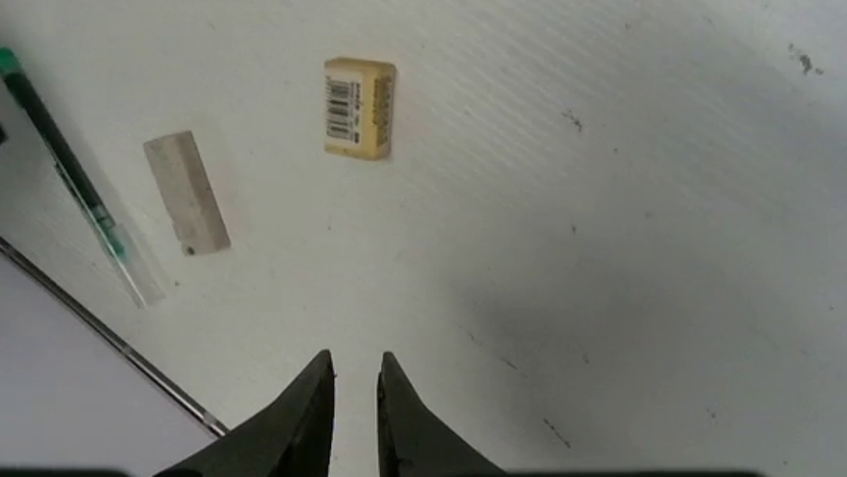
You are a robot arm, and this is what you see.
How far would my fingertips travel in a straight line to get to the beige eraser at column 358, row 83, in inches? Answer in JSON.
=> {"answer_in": 4.2}
